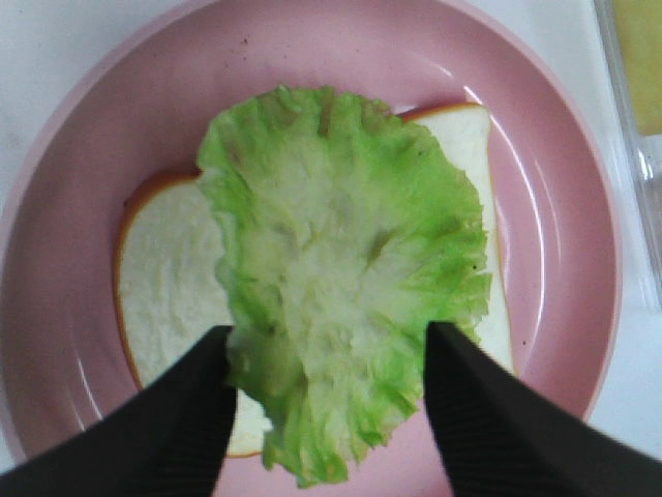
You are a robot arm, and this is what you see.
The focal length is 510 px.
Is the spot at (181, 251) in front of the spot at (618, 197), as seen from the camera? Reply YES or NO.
YES

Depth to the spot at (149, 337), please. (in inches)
5.7

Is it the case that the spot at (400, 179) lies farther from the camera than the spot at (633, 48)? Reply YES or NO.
NO

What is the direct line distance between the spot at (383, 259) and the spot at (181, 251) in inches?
2.4

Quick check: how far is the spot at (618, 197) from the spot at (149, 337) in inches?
8.3

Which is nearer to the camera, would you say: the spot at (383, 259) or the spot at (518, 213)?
spot at (383, 259)

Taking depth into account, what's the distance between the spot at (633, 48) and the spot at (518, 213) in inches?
3.5

